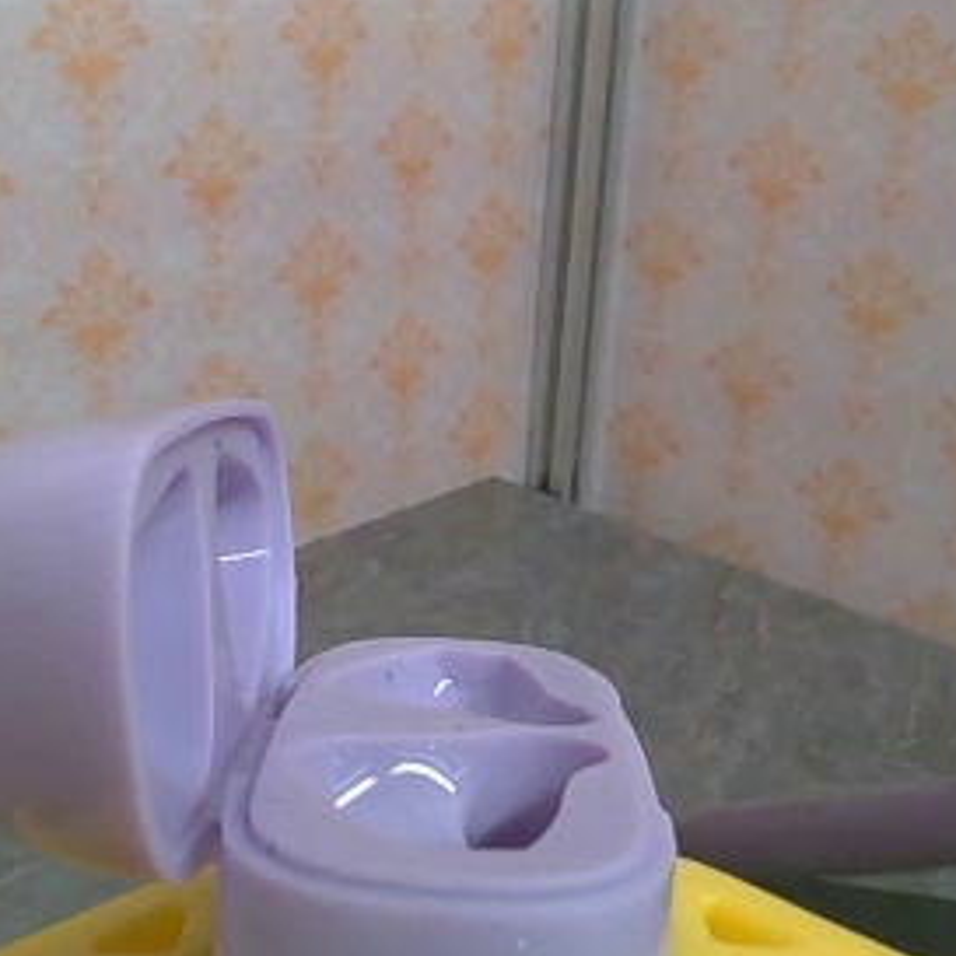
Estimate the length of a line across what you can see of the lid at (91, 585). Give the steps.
Physical size ≈ 2.2 cm
Endpoints: (91, 428), (91, 863)
Size in the image = 863 − 428 = 435 px
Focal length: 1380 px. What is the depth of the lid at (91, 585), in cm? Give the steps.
Distance from the camera = focal length × physical size / size in the image = 1380 × 2.2 / 435 = 7.0 cm
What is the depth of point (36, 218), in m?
0.617
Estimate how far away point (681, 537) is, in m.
0.897
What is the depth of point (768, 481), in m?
0.843
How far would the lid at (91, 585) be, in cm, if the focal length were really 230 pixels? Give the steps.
Distance from the camera = focal length × physical size / size in the image = 230 × 2.2 / 435 = 1.2 cm
